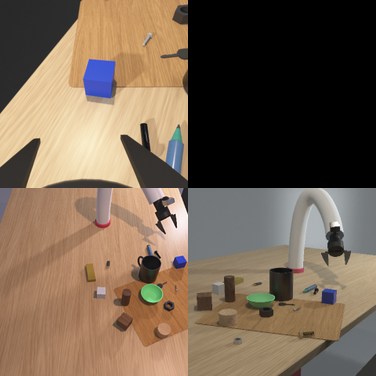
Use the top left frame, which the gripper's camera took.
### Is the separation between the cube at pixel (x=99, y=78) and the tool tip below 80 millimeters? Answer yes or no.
No

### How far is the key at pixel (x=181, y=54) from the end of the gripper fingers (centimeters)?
Approximately 27.6 centimeters.

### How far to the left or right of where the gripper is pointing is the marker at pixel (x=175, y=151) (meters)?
Best guess: 0.118 meters to the right.

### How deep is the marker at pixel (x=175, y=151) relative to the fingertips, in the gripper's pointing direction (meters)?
Roughly 0.057 meters ahead of the tips.

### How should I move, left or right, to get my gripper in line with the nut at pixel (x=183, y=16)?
For the nut at pixel (x=183, y=16), it's right.

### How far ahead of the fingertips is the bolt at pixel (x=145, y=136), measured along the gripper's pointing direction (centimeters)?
Still 8.1 centimeters.

